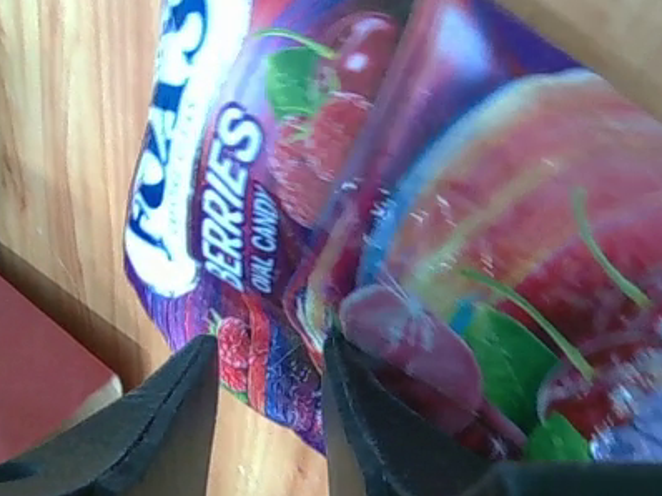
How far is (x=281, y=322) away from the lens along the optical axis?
0.14 meters

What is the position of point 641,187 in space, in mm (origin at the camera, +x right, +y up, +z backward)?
(43, 8, -92)

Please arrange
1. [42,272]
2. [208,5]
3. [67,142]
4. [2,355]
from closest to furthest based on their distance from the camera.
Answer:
[208,5] → [67,142] → [2,355] → [42,272]

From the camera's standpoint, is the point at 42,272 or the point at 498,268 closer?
the point at 498,268

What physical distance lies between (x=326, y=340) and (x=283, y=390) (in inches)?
0.95

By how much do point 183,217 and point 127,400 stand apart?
0.05 metres

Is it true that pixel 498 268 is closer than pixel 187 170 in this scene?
Yes

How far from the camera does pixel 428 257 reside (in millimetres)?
110

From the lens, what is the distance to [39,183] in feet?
0.83

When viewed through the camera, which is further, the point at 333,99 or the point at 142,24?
the point at 142,24

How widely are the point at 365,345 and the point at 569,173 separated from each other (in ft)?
0.16

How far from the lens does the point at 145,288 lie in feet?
0.53

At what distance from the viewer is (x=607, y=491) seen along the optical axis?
0.03 m

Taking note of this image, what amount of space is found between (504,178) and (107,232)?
0.552 ft

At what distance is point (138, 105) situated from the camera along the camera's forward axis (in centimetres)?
19.2

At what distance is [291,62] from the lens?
0.369 feet

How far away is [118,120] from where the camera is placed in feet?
0.66

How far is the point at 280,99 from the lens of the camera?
0.12m

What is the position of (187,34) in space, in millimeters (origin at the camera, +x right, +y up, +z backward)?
(-28, 41, -124)

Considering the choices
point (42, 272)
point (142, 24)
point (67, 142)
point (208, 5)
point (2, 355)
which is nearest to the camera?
point (208, 5)

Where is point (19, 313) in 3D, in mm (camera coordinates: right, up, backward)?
(-133, -28, -268)

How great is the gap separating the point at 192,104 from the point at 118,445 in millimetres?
71

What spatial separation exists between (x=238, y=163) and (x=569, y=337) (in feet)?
0.22
